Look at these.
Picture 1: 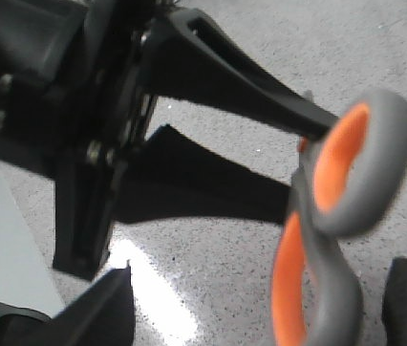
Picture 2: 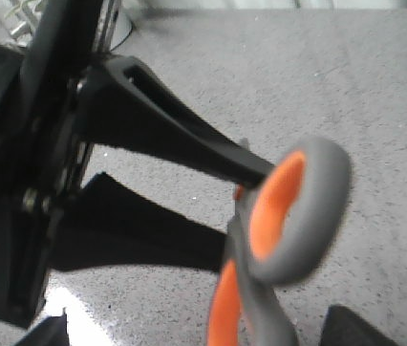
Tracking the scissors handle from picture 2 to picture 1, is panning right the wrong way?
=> No.
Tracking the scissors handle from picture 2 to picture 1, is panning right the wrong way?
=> No.
